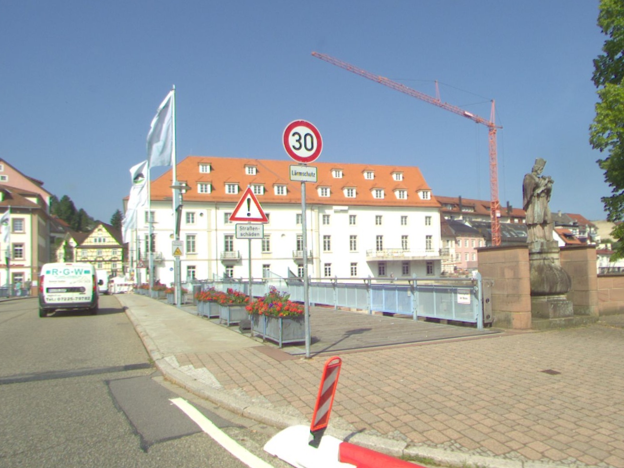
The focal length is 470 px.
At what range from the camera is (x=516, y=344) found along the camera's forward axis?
745 cm

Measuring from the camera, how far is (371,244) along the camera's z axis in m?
64.3

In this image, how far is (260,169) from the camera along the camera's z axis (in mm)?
67501

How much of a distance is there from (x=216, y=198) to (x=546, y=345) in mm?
55489

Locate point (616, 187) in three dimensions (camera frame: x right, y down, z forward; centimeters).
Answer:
(1178, -175, 1716)

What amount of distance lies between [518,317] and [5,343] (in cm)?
1036

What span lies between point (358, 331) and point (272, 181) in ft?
187

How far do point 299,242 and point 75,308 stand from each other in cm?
4703

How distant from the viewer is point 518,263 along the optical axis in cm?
876

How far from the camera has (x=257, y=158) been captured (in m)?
69.3

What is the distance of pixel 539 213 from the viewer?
9537mm

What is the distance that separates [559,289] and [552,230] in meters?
1.22

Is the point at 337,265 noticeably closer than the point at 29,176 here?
Yes

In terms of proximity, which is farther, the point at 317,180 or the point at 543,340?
the point at 543,340

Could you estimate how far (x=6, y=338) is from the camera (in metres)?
11.1

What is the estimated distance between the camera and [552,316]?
8950 mm

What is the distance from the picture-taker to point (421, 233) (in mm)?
65988

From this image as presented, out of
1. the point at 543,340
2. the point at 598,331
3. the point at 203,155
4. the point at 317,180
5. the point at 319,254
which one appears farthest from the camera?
the point at 203,155

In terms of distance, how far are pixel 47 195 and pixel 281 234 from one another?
35838 millimetres

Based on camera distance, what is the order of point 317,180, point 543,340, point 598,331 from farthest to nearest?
point 598,331 → point 543,340 → point 317,180

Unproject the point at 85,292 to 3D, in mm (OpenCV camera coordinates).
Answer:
(-7848, 1991, 17397)

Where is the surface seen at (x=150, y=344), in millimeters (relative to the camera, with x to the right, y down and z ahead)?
(-2892, 1932, 8858)

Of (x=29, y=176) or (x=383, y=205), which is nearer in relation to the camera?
(x=383, y=205)
